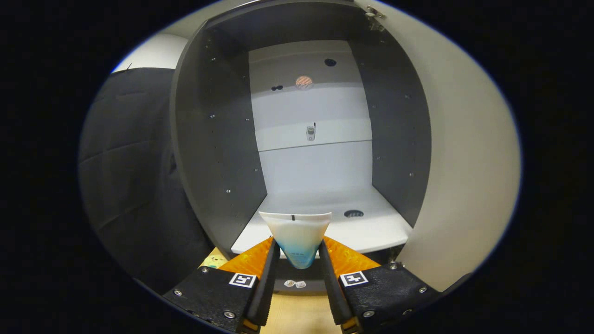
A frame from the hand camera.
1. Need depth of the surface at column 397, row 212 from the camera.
Approx. 11.0 inches.
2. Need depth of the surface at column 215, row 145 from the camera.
Approx. 9.4 inches.
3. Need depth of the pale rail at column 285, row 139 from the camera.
Approx. 16.9 inches.
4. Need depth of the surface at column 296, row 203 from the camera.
Approx. 16.0 inches.
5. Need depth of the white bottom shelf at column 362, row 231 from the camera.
Approx. 9.9 inches.
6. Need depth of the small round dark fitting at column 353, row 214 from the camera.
Approx. 12.5 inches.
